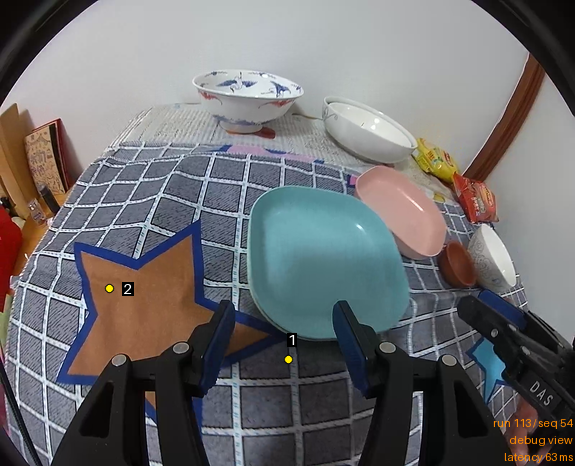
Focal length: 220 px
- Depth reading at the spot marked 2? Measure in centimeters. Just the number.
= 12.8
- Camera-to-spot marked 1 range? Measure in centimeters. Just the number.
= 14.8
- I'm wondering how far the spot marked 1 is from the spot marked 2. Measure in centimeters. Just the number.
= 14.7
